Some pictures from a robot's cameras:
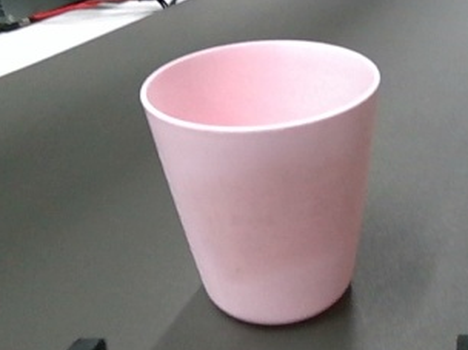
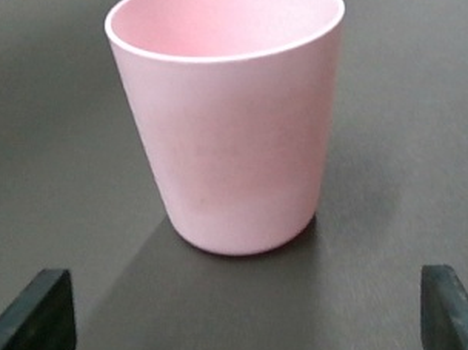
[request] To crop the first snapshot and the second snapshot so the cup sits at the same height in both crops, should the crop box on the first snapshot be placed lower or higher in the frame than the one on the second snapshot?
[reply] Lower.
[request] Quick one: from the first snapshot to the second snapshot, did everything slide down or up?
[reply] Up.
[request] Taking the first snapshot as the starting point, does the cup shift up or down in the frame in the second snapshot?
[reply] Up.
